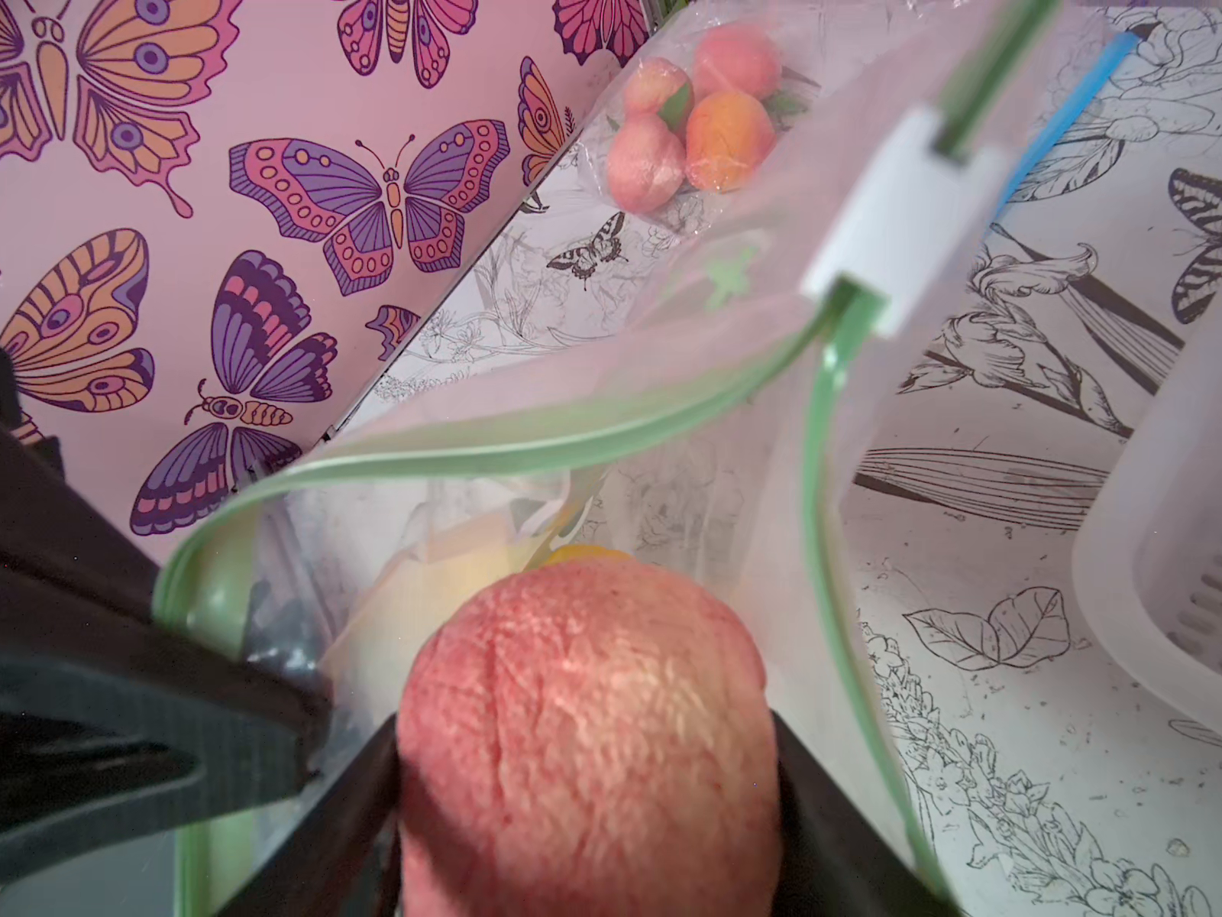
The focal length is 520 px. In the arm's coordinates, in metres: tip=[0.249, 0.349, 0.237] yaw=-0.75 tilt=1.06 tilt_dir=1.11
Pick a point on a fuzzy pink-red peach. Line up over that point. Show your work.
Fuzzy pink-red peach: at (587, 731)
Going straight down, the gripper lands at: (584, 744)
Error right in the image ≈ 0.013 m
Error up in the image ≈ 0.000 m
Image right, in the arm's axes = (cos(yaw), sin(yaw)) = (cos(-0.75), sin(-0.75)) = (0.732, -0.682)
Image up, in the arm's axes = (-sin(yaw), cos(yaw)) = (0.682, 0.732)
Move = error right · image right + error up · image up = 0.013 · (0.732, -0.682) + 0.000 · (0.682, 0.732) = (0.010, -0.009) m
Target = tip + move = (0.249, 0.349) + (0.010, -0.009) = (0.259, 0.340) m
Distance to move = √(0.010² + (-0.009)²) = 0.013 m
Already lined up (within 0.02 m)? 0.013 < 0.02, so yes
